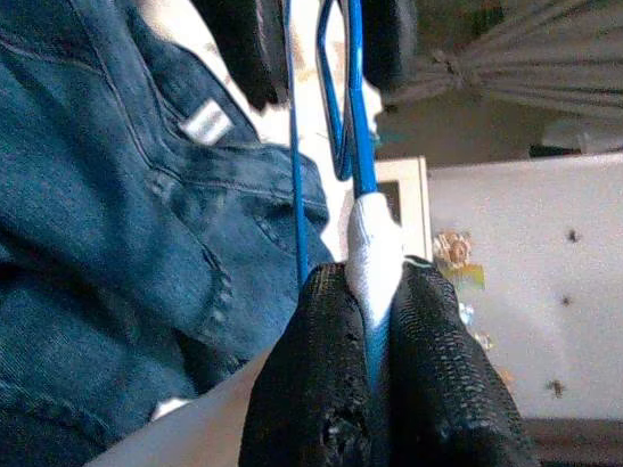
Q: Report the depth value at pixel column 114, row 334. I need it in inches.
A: 7.5 inches
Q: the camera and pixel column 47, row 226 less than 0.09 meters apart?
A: no
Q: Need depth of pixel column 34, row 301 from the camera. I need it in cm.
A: 16.1 centimeters
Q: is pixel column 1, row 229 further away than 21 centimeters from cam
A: no
